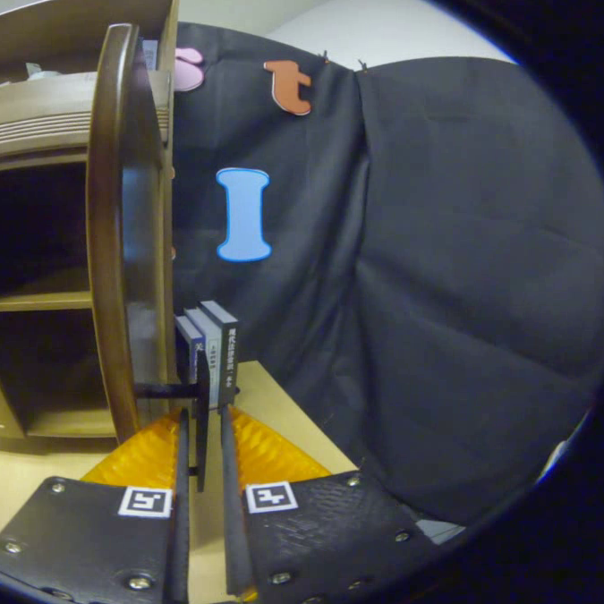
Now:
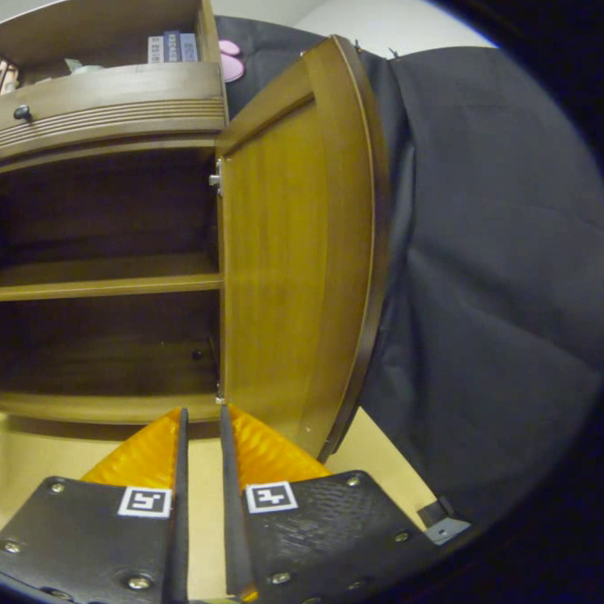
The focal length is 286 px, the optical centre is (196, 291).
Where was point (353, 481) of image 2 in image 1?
on the gripper
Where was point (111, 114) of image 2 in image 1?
[56, 124]
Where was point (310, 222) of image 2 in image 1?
moved
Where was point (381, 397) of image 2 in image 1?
[331, 406]
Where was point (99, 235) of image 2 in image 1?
[42, 246]
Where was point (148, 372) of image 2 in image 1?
[90, 386]
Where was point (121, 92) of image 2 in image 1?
[68, 101]
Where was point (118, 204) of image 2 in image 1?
[62, 214]
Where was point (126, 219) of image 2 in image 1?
[69, 230]
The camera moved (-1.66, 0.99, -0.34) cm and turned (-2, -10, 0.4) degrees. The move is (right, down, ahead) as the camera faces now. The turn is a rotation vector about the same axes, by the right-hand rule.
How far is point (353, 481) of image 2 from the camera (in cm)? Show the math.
In image 1: it moves with the camera, so can't triangulate
Depth by eye ≈ 5.8 cm
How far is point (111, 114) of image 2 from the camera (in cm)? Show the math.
In image 1: (56, 124)
Lens distortion: too large to triangulate
Depth by eye ≈ 24.4 cm
